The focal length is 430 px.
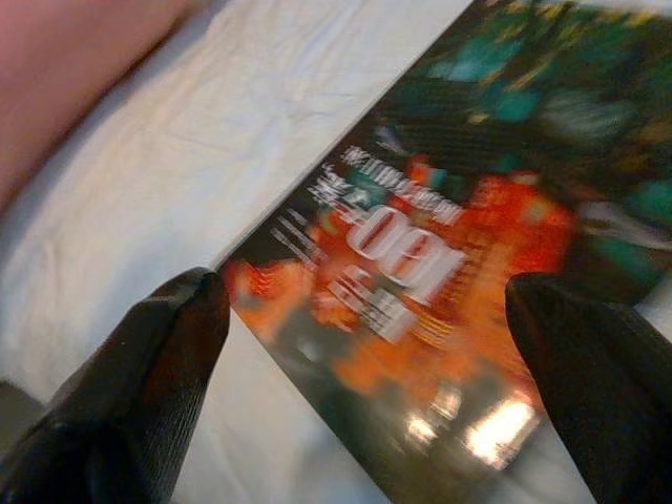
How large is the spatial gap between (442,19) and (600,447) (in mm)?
250

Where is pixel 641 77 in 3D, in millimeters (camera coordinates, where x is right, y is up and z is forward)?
(116, 65, 159)

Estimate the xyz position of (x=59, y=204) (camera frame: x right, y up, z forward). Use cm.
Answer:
(-21.3, 3.4, 33.0)

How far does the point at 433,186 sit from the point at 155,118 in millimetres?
263

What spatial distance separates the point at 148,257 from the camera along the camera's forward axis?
0.25 m

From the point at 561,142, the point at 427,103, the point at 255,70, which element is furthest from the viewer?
the point at 255,70

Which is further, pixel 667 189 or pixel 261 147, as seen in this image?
pixel 261 147

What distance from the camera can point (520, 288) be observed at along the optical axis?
96 mm

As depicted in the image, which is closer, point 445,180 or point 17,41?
point 445,180

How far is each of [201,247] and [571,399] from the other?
0.20 meters

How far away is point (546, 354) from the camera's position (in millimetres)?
86

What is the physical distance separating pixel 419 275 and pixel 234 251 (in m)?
0.09

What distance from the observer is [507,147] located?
0.17 metres

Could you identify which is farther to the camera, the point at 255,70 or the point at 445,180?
the point at 255,70

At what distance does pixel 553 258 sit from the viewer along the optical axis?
139mm

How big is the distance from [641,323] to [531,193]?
3.57 inches

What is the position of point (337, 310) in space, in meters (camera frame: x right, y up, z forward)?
(0.001, -0.024, 0.162)

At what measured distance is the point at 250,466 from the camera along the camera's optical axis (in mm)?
164

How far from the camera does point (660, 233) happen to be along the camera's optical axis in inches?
5.15

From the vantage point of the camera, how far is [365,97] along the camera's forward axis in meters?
0.24

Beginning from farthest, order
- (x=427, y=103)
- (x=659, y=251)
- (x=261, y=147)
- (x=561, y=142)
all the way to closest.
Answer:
(x=261, y=147)
(x=427, y=103)
(x=561, y=142)
(x=659, y=251)

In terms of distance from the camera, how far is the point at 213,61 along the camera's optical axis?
14.16 inches

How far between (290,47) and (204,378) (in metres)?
0.29
